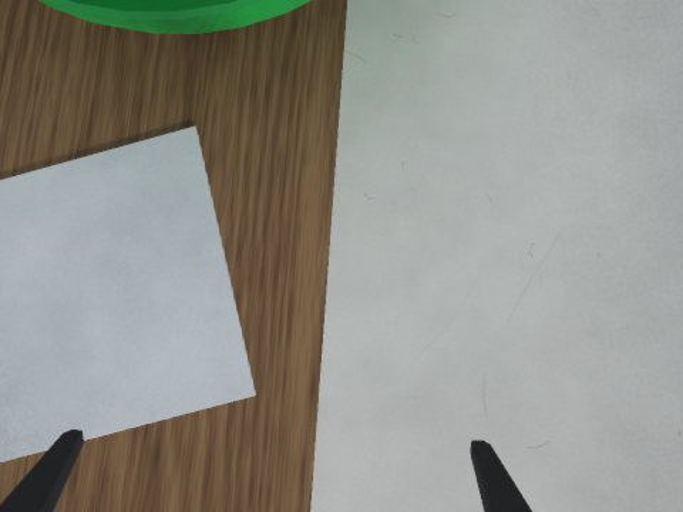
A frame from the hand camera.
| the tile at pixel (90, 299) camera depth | 10.4 inches. |
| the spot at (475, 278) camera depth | 10.2 inches. |
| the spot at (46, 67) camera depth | 11.5 inches. |
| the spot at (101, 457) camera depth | 9.9 inches. |
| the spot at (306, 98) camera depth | 11.0 inches. |
